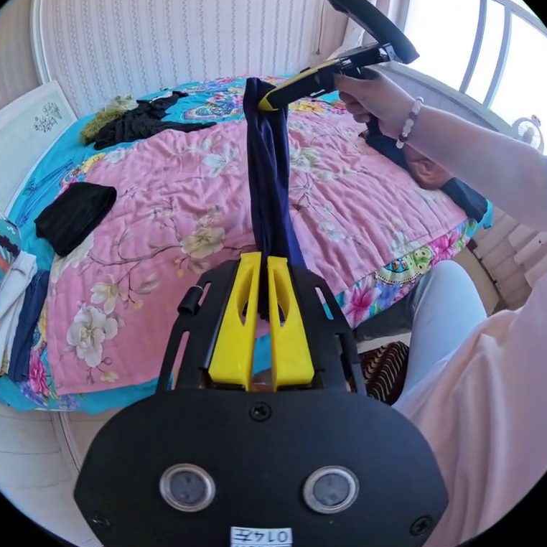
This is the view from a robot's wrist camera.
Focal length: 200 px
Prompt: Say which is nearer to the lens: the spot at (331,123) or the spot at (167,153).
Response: spot at (167,153)

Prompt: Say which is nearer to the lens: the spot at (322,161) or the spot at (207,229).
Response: spot at (207,229)

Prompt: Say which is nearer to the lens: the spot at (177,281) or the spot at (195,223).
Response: spot at (177,281)

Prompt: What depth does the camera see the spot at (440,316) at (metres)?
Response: 0.375

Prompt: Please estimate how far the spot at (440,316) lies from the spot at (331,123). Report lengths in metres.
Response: 0.965

